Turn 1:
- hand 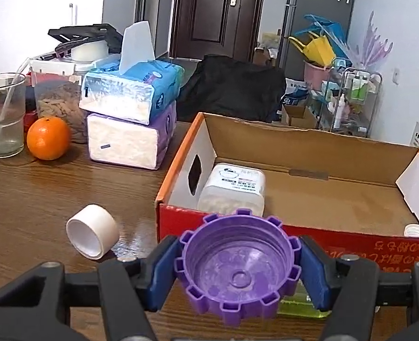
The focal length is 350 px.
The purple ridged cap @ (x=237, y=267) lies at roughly 14.2 cm from the camera.
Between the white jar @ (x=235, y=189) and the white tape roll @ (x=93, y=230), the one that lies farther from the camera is the white jar.
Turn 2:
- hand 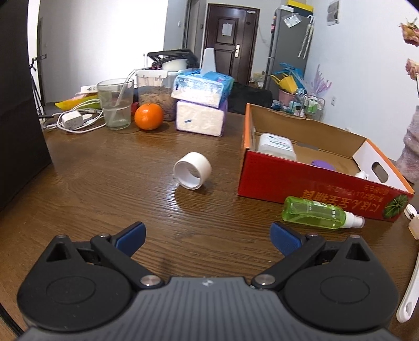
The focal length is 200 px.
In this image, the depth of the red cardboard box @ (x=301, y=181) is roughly 22.6 cm.
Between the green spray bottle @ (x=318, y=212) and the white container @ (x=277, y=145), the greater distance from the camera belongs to the white container.
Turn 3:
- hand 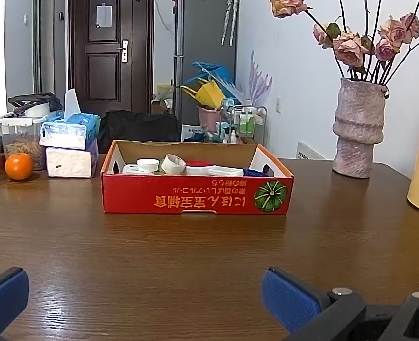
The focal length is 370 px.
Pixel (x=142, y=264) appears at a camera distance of 46.0 cm.
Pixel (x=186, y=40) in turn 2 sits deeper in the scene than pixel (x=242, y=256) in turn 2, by 281.0 cm.
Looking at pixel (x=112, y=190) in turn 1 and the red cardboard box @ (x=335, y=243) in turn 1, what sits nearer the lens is the red cardboard box @ (x=335, y=243) in turn 1.
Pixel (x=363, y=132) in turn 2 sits 100.9 cm from the camera.
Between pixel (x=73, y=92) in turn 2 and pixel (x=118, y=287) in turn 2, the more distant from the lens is pixel (x=73, y=92) in turn 2.
